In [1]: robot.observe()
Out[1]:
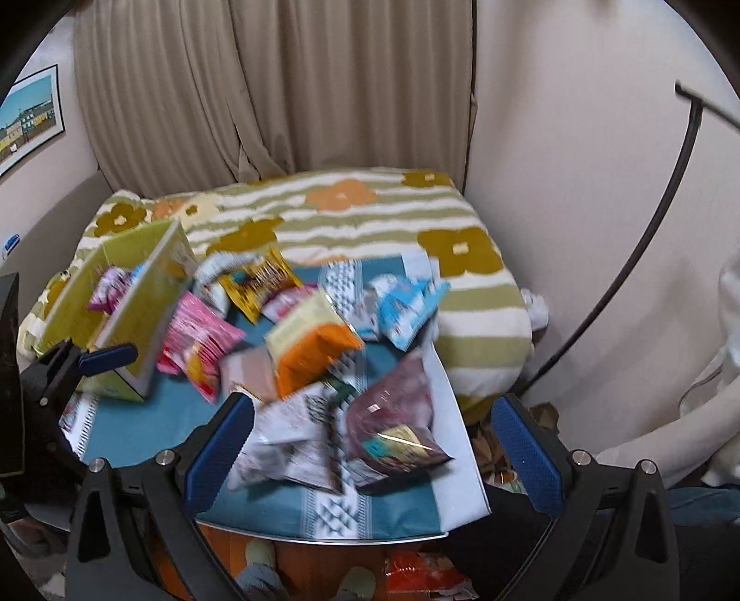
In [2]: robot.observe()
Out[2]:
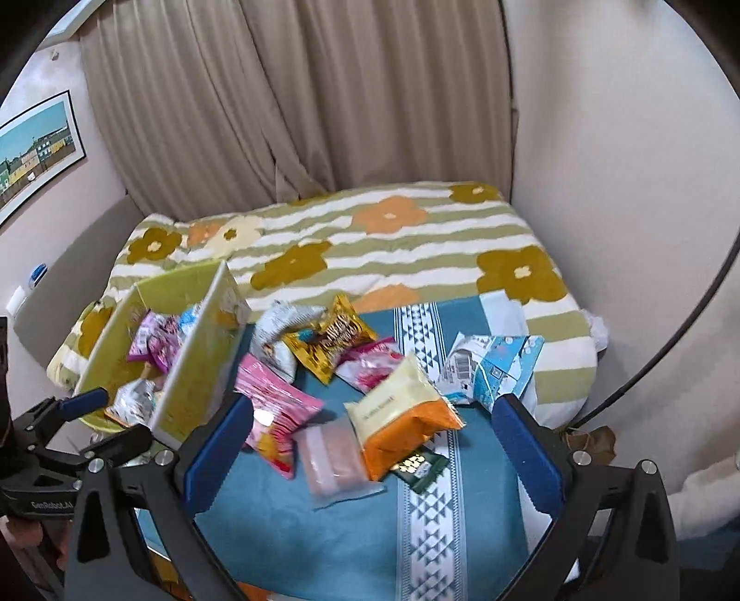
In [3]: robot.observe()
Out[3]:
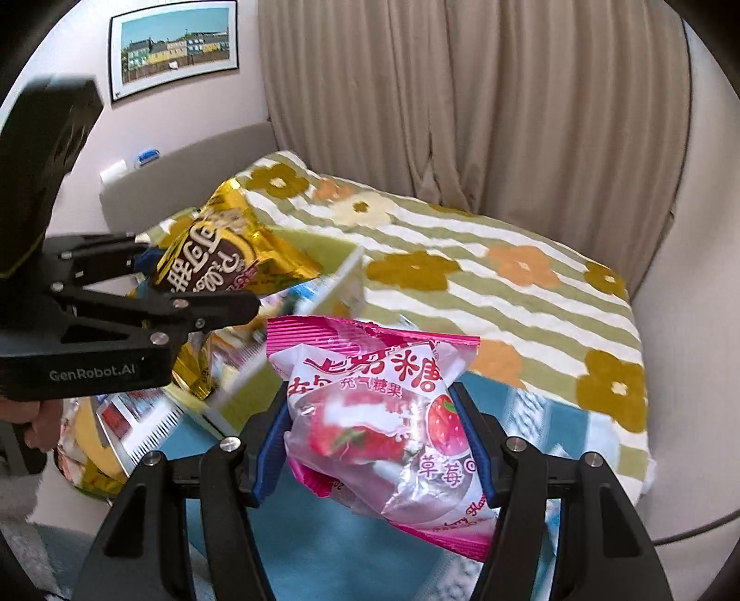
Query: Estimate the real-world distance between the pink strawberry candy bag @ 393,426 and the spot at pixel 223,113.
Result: 1.672 meters or so.
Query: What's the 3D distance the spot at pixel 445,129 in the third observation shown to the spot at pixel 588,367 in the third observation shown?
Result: I get 1.044 meters.
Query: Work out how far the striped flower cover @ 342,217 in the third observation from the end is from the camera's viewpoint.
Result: Close to 0.946 meters.
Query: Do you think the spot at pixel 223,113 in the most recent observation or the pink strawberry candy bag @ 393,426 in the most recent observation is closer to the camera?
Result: That would be the pink strawberry candy bag @ 393,426 in the most recent observation.
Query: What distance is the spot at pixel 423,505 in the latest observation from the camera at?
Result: Close to 0.071 meters.
